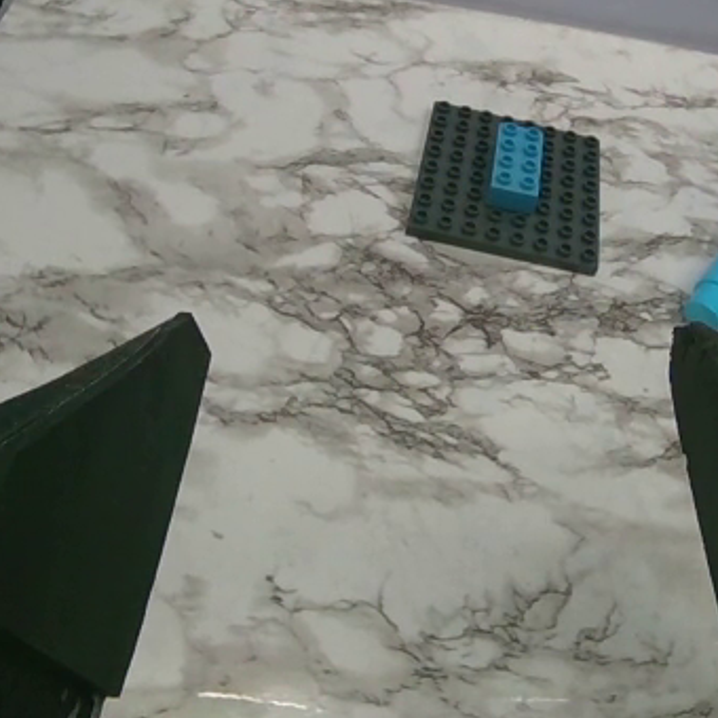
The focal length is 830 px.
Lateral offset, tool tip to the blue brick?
right 3.9 cm
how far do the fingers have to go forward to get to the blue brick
30.4 cm
